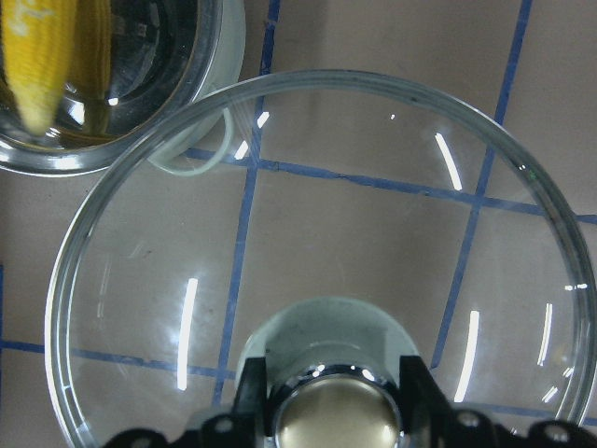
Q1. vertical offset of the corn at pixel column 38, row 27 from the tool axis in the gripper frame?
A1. up: 0.182m

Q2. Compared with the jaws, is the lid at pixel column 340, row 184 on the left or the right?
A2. right

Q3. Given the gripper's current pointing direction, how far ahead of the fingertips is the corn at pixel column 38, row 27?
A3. 0.163m

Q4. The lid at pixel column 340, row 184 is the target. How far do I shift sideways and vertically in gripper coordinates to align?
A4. right: 0.027m / up: 0.070m

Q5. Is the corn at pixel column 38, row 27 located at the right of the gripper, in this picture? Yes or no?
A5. no

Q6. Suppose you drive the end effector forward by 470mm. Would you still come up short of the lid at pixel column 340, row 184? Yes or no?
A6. no

